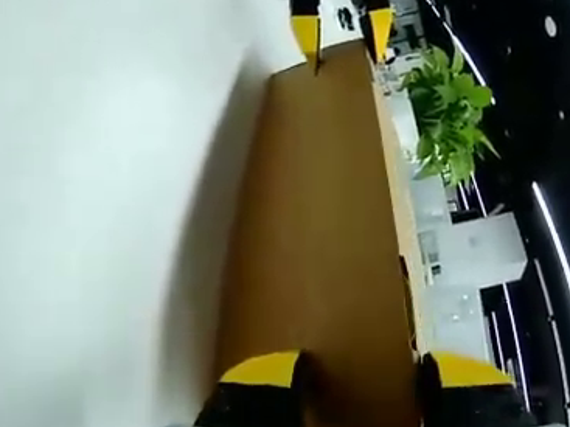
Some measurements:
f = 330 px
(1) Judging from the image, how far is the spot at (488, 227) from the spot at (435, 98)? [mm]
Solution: roughly 5506 mm
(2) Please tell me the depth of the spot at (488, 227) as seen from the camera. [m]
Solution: roughly 5.075 m
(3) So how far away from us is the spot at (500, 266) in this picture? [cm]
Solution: roughly 499.0 cm
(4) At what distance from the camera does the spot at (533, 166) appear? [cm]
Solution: roughly 344.9 cm
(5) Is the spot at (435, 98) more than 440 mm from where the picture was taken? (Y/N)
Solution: Y
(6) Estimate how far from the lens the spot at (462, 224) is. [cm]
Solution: roughly 528.4 cm
